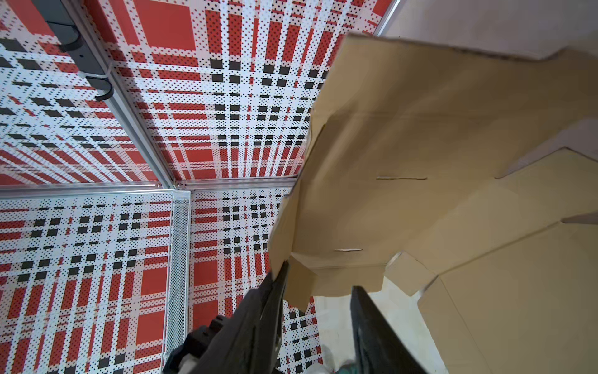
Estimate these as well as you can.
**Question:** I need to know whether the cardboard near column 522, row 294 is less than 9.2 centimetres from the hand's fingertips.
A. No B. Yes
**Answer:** A.

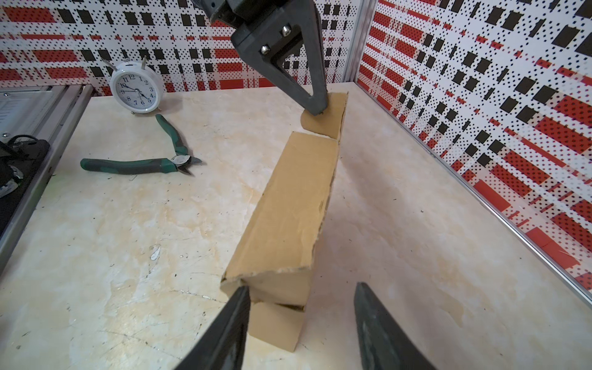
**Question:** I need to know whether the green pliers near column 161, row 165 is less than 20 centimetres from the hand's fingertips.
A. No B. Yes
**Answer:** A.

